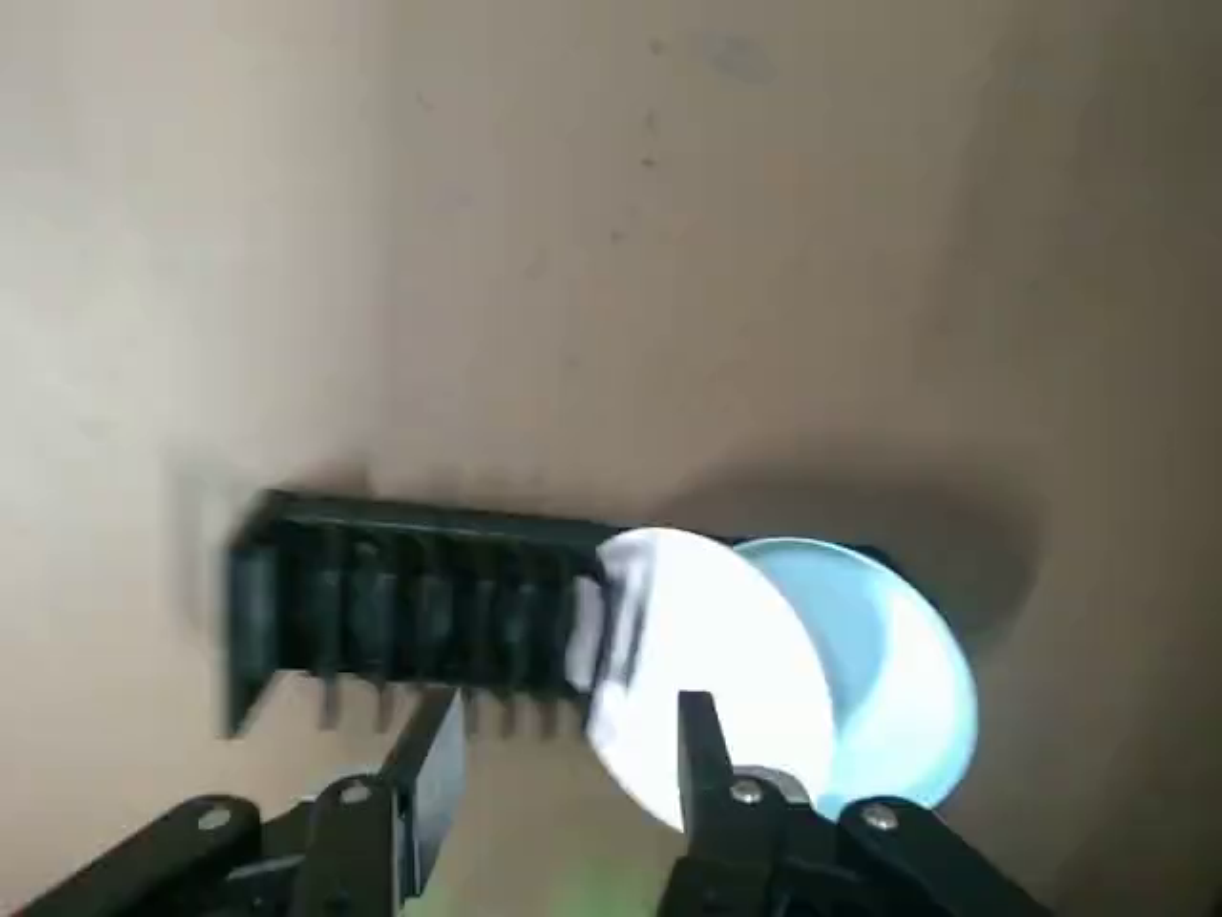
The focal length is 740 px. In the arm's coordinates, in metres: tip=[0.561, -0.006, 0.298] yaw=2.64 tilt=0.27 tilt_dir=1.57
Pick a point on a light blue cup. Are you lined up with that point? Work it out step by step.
Light blue cup: pixel (898, 669)
Where the gripper would land: (532, 382)
Offset right in the picture ≈ 0.203 m
Offset up in the picture ≈ -0.161 m
Picture right, in the arm's axes = (cos(yaw), sin(yaw)) = (cos(2.64), sin(2.64)) = (-0.877, 0.481)
Picture up, in the arm's axes = (-sin(yaw), cos(yaw)) = (-0.481, -0.877)
Move = offset right * picture right + offset up * picture up = 0.203 * (-0.877, 0.481) + (-0.161) * (-0.481, -0.877) = (-0.101, 0.239) m
Target = tip + move = (0.561, -0.006) + (-0.101, 0.239) = (0.460, 0.233) m
Length of the move = sqrt((-0.101)^2 + 0.239^2) = 0.259 m
Lined up (within 0.02 m)? 0.259 >= 0.02, so no
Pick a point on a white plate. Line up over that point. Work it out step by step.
White plate: pixel (715, 631)
Where the gripper would land: (532, 382)
Offset right in the picture ≈ 0.098 m
Offset up in the picture ≈ -0.140 m
Picture right, in the arm's axes = (cos(yaw), sin(yaw)) = (cos(2.64), sin(2.64)) = (-0.877, 0.481)
Picture up, in the arm's axes = (-sin(yaw), cos(yaw)) = (-0.481, -0.877)
Move = offset right * picture right + offset up * picture up = 0.098 * (-0.877, 0.481) + (-0.140) * (-0.481, -0.877) = (-0.019, 0.170) m
Target = tip + move = (0.561, -0.006) + (-0.019, 0.170) = (0.542, 0.164) m
Length of the move = sqrt((-0.019)^2 + 0.170^2) = 0.171 m
Lined up to begin with (within 0.02 m)? 0.171 >= 0.02, so no
